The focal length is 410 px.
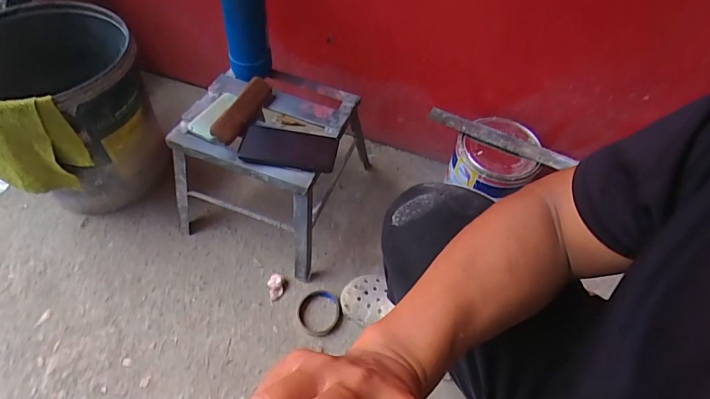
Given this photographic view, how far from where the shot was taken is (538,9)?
0.643 metres

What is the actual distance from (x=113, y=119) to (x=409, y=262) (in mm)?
622

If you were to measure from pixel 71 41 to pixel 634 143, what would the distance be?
0.959m

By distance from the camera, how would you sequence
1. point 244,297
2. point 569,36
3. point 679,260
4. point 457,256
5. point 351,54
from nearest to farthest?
point 679,260 → point 457,256 → point 569,36 → point 244,297 → point 351,54

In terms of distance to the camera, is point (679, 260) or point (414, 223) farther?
point (414, 223)

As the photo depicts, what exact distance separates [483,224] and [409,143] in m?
0.775

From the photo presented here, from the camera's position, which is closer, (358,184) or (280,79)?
(280,79)

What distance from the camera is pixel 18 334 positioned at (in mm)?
742

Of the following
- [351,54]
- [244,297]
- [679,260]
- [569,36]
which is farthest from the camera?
[351,54]

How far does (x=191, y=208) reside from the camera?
0.916 meters

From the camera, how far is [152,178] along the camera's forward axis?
0.916m

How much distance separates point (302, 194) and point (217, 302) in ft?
0.976

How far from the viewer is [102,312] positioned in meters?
0.776

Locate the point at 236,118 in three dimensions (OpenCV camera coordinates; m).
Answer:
(-0.213, -0.145, 0.740)

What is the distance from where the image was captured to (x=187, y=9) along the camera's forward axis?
0.887 m

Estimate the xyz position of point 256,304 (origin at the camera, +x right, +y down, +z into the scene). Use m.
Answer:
(-0.193, 0.206, 0.805)

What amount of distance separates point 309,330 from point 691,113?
0.669 m

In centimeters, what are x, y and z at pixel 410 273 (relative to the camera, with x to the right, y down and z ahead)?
(5.5, 7.3, 40.8)

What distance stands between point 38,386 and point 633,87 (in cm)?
114.5

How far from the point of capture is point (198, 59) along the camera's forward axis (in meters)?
1.049

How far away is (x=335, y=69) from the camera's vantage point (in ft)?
3.336

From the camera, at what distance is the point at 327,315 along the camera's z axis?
0.808 meters

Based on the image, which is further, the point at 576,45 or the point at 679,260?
the point at 576,45
